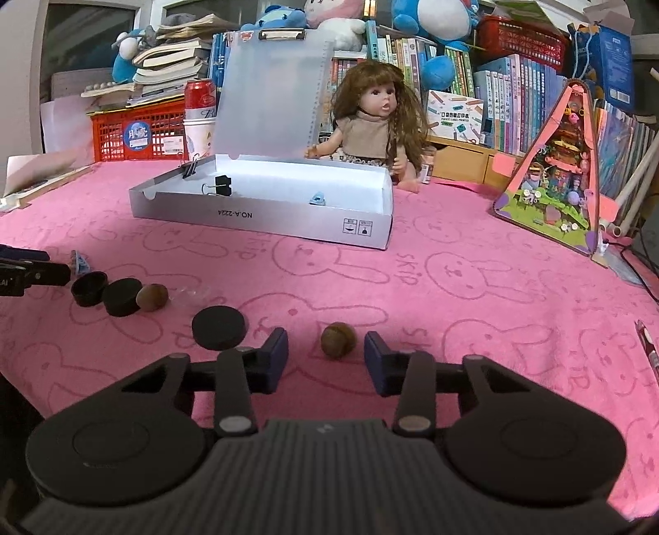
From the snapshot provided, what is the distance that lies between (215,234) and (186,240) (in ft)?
0.096

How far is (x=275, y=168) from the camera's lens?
1.572 feet

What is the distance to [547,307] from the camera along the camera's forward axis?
0.217 metres

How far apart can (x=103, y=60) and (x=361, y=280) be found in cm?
97.8

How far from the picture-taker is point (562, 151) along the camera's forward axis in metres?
0.324

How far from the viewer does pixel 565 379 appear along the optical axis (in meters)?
0.145

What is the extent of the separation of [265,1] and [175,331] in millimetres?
938

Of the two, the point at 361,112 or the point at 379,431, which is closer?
the point at 379,431

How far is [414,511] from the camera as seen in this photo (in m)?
0.033

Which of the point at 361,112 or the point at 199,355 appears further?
the point at 361,112

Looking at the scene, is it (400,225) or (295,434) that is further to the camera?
(400,225)

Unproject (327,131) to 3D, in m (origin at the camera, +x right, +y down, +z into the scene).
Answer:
(0.003, -0.243, 0.533)

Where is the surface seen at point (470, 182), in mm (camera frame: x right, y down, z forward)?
(290, -161, 555)

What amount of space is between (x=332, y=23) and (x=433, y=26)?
224 millimetres

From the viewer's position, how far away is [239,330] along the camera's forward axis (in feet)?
0.554

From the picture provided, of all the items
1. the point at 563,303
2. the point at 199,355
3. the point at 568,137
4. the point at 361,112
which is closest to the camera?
the point at 199,355

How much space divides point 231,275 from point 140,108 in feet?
2.070

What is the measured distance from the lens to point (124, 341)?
155mm

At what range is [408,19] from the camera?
18.28 inches

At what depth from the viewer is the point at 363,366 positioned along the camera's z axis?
162 mm

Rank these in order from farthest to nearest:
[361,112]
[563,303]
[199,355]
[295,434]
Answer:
[361,112], [563,303], [199,355], [295,434]

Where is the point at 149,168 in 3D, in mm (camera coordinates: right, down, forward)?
(-367, -195, 540)

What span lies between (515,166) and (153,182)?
20.76 inches
